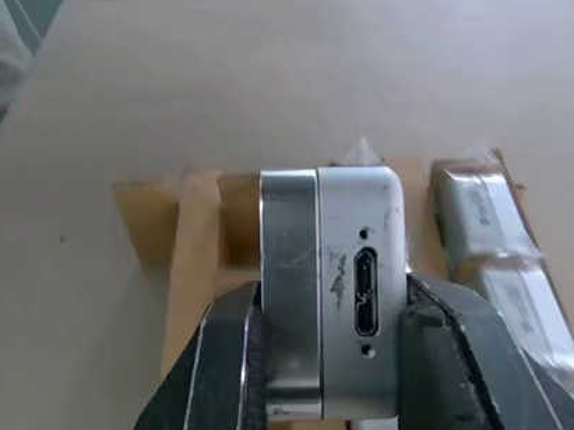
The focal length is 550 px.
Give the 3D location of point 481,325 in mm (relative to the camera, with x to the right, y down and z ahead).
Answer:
(25, 14, 71)

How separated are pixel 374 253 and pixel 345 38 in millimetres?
310

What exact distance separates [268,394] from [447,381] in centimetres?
3.1

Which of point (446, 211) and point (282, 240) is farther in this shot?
point (446, 211)

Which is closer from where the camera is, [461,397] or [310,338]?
[461,397]

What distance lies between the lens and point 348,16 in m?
0.390

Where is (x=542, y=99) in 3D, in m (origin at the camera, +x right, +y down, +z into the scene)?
(0.148, -0.066, 0.326)

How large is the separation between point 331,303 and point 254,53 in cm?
30.5

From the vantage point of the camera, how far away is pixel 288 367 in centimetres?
8.5

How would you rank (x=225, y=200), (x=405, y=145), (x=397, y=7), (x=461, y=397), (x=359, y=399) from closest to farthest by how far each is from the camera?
(x=461, y=397)
(x=359, y=399)
(x=225, y=200)
(x=405, y=145)
(x=397, y=7)

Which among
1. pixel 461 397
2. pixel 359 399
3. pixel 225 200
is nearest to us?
pixel 461 397

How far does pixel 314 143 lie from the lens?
0.306 m

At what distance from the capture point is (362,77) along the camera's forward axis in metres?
0.344

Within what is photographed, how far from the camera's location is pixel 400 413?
8.3 centimetres

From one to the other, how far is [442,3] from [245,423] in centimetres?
39.4

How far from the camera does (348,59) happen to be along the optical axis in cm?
35.7

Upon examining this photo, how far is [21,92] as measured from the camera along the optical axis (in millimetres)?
358

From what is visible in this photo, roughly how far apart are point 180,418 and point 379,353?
35mm

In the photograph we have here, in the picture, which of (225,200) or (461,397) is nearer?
(461,397)

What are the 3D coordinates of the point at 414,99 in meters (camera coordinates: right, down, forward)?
(0.074, -0.067, 0.328)

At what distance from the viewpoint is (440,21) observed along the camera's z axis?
38.3 cm

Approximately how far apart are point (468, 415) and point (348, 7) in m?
0.377

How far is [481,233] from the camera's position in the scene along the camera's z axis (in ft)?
0.699
